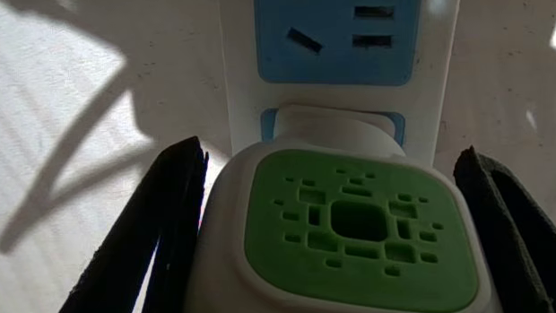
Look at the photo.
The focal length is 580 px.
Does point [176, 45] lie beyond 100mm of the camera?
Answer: yes
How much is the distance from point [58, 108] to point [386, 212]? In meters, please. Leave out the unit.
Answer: 0.134
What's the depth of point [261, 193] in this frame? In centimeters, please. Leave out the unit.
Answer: 8.8
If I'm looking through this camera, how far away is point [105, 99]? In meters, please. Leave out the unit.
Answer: 0.182
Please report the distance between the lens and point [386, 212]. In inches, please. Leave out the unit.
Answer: 3.4
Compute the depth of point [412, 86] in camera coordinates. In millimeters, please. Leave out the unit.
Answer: 127
